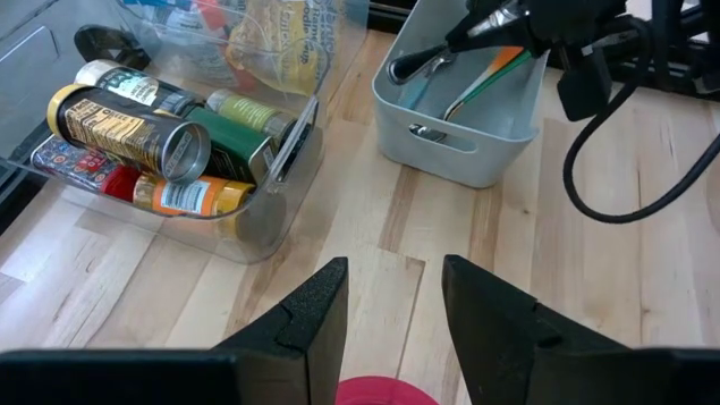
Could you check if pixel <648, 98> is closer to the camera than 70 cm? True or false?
true

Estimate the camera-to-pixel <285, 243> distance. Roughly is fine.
That's 32 cm.

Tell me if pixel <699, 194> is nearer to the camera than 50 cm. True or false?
true

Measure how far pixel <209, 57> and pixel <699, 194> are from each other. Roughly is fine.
They're about 49 cm apart.

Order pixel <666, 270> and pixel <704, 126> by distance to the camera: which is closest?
pixel <666, 270>

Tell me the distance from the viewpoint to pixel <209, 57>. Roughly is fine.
Close to 37 cm.

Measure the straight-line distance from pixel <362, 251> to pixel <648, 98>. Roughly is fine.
It's about 37 cm.

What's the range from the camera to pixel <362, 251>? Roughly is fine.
Around 32 cm.

